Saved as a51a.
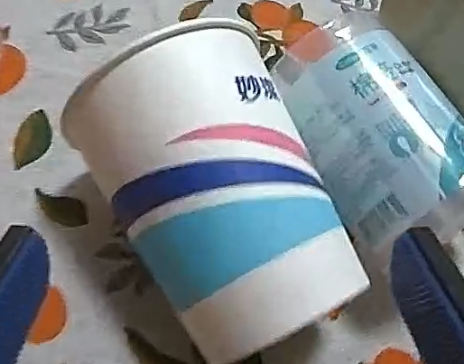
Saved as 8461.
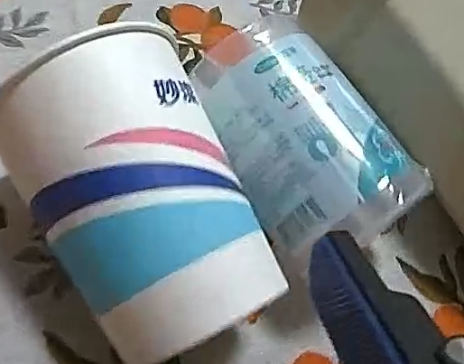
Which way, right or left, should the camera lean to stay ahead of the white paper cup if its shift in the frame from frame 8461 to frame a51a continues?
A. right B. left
A. right
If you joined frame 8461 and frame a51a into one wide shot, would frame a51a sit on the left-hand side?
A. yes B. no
A. yes
